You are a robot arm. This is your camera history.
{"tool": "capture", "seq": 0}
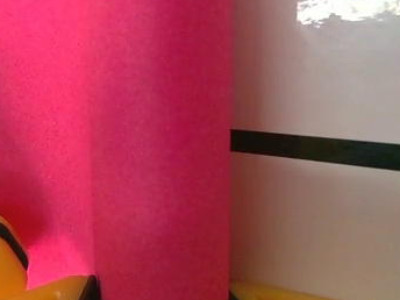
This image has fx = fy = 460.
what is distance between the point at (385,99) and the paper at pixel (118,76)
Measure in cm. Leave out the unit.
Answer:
3.8
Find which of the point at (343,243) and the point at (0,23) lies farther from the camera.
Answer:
point at (0,23)
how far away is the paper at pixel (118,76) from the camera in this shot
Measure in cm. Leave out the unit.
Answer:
6.8
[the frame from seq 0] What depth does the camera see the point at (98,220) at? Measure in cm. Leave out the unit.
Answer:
8.2
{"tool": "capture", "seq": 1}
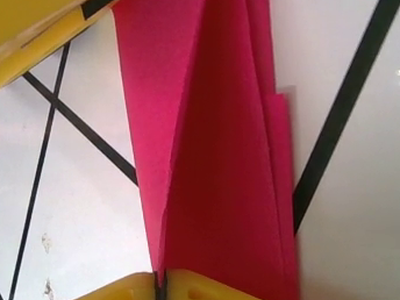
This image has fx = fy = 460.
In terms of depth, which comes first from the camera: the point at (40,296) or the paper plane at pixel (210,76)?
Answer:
paper plane at pixel (210,76)
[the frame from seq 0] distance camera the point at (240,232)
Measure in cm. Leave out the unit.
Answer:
8.5
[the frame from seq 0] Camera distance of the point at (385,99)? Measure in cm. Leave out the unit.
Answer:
6.5
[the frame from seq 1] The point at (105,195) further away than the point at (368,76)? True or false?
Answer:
true
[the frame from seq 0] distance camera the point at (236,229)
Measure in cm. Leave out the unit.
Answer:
8.5
